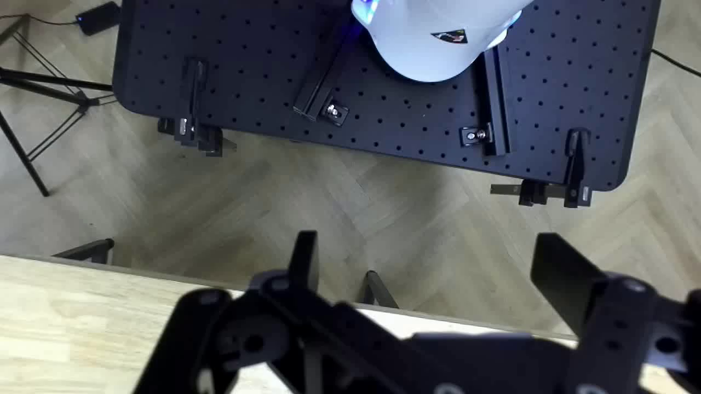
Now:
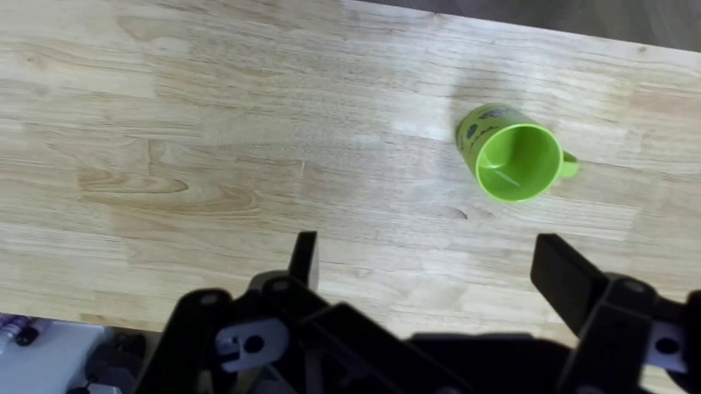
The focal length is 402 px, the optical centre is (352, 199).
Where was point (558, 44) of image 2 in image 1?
[391, 321]
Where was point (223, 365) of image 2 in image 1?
on the gripper
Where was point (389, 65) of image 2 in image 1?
hidden
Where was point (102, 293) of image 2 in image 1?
out of view
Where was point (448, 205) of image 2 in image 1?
out of view
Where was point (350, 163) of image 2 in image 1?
out of view
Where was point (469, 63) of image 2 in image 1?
hidden
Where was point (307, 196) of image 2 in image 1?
out of view
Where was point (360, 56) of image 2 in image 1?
hidden
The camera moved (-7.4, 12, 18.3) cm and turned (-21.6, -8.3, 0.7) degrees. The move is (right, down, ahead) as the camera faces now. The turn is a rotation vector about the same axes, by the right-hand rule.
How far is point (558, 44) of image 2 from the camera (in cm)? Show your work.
Same point in image 1: (391, 321)
Lens distortion: small
Without the rotation = (391, 321) rotated by (21.6, 8.3, -0.7) degrees = (449, 166)
Shift in y = 166 − 44 = 122 px
Pixels from centre = 166 − 199 = -33 px
Depth = (focal length × move down − pixels from centre × move ahead) / shift = (402 × 12 − (-33) × 18.3) / 122 = (4824 − (-603.9)) / 122 = 5427.9 / 122 = 44.5 cm
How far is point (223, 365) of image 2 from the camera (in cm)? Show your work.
Same point in image 1: it moves with the camera, so can't triangulate
Depth by eye ≈ 11.1 cm
